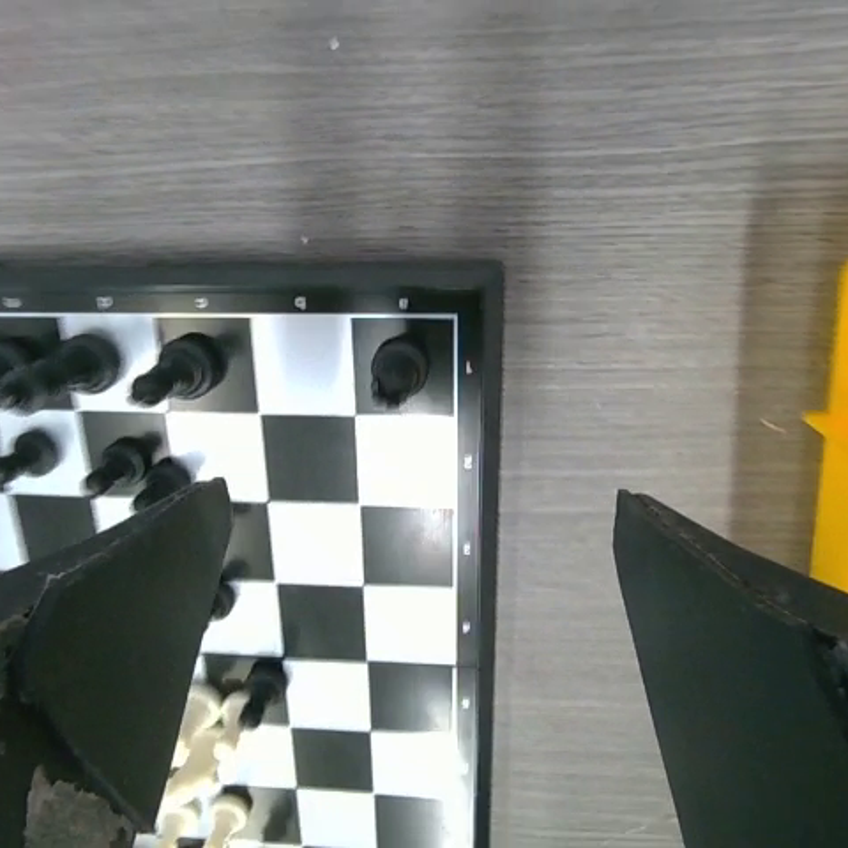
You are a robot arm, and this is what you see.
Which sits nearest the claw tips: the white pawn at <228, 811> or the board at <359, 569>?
board
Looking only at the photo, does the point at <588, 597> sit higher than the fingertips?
no
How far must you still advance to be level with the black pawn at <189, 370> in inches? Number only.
2.6
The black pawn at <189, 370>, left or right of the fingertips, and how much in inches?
2.8 to the left
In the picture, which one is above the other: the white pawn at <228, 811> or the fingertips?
the fingertips
